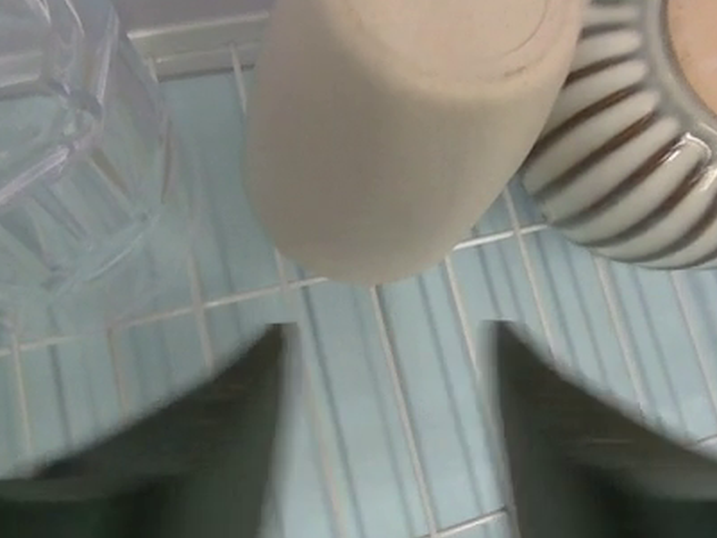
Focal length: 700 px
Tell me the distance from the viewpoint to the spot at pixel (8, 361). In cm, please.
23.8 cm, roughly.
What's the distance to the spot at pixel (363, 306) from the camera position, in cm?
Close to 26.1 cm.
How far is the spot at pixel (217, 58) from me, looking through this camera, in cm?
Maybe 25.9 cm.
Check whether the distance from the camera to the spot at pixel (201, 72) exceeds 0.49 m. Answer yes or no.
No
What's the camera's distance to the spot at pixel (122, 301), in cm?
I'd estimate 23.6 cm.
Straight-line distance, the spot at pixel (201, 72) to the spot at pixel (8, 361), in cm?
Roughly 12.3 cm.
